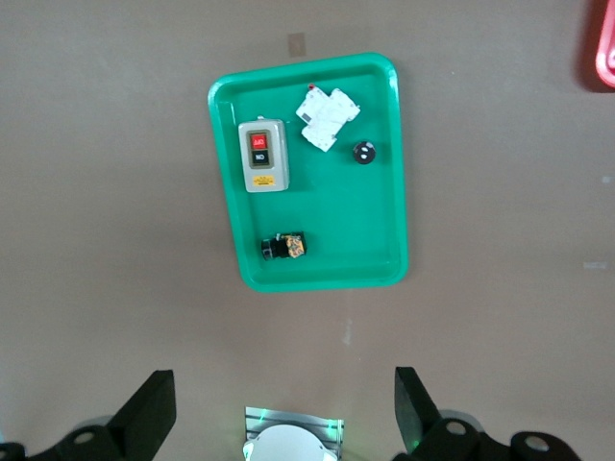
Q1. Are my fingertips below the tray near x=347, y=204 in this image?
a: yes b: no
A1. a

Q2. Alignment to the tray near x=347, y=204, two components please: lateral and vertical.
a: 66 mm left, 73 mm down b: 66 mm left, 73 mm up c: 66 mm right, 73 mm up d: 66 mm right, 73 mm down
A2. c

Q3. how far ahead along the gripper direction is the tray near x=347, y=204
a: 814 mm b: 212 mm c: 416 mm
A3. c

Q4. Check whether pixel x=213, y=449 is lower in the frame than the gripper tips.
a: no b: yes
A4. b

